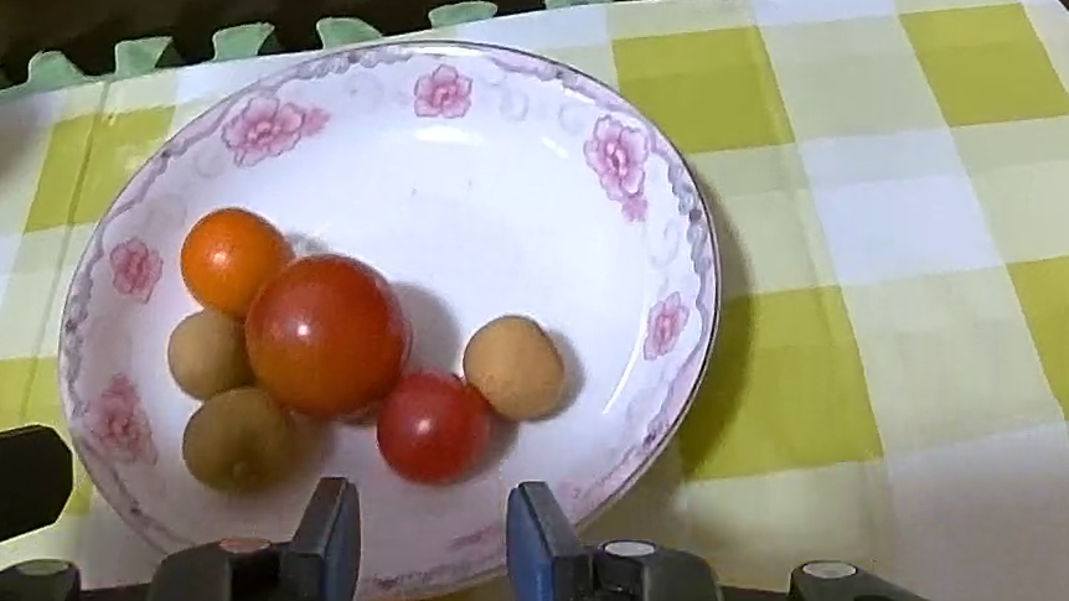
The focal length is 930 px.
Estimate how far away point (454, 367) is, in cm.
25.9
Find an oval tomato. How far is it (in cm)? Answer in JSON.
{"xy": [326, 326], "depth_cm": 23.0}
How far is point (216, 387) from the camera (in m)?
0.249
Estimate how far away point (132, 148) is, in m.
0.344
